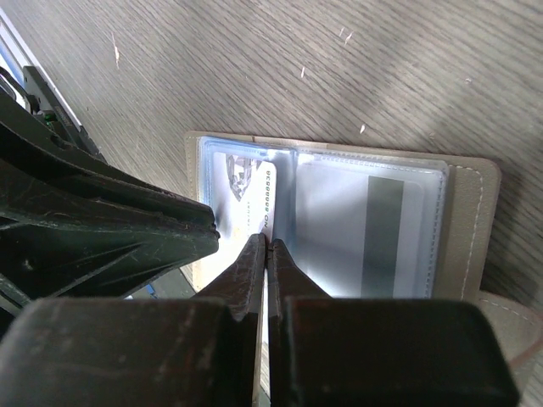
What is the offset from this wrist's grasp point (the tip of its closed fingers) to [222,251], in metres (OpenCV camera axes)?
(-0.025, 0.009, 0.036)

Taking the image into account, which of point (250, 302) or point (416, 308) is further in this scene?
point (250, 302)

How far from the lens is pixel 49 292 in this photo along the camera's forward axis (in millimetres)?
133

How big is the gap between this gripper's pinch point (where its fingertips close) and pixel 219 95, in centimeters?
8.0

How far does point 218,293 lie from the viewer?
8.3 centimetres

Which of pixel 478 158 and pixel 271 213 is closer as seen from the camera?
pixel 478 158

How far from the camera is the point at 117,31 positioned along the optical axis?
22.4 centimetres

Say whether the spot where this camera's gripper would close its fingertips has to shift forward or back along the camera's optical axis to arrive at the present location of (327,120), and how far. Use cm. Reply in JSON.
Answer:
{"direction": "back", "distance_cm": 1.9}

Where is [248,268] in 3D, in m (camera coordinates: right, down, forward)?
(-0.008, 0.020, 0.103)

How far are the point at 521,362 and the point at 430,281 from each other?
3.6 cm

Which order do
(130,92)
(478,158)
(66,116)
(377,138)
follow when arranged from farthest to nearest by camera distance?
(66,116) → (130,92) → (377,138) → (478,158)

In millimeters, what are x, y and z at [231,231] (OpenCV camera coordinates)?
(-22, 15, 174)

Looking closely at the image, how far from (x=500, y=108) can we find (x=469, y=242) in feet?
0.133

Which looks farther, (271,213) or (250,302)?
(271,213)

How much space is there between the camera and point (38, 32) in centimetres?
32.7

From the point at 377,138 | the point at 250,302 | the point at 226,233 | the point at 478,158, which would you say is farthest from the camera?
the point at 226,233

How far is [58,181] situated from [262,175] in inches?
3.27

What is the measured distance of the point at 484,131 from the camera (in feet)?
0.315

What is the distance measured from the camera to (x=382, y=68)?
4.39 inches

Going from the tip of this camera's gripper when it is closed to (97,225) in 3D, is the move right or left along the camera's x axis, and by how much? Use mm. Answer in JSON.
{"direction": "left", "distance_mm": 64}

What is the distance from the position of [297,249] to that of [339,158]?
0.155ft

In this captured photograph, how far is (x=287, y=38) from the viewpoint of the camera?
134mm

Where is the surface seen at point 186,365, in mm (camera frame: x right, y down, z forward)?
(-8, 15, 31)

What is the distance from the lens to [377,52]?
0.111m

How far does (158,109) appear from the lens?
21.3 cm

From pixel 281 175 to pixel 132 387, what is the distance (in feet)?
0.382
